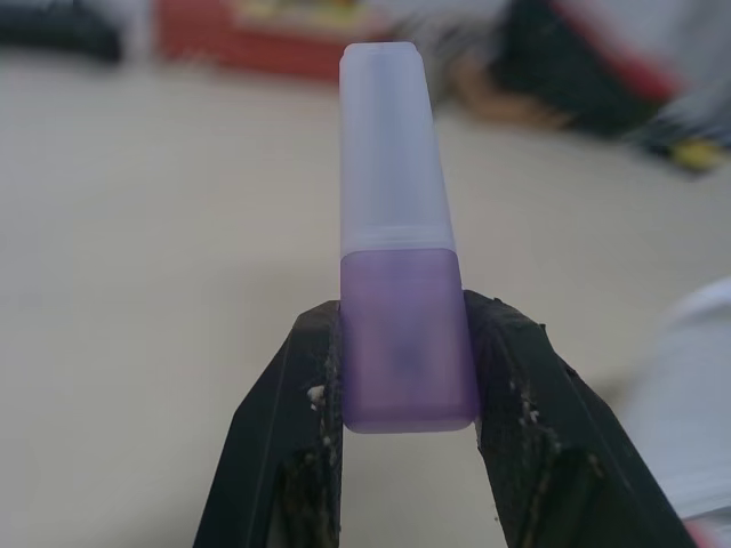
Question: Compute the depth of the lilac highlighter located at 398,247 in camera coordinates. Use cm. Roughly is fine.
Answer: About 10 centimetres.

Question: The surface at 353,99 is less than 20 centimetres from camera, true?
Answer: Yes.

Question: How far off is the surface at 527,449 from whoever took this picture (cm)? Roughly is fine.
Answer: About 6 centimetres.

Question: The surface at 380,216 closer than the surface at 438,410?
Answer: No.

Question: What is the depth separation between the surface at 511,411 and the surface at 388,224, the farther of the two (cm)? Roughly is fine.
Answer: About 3 centimetres.

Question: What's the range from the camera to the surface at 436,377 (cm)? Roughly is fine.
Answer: About 8 centimetres.

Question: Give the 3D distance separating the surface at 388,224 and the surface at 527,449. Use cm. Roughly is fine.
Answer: About 5 centimetres.

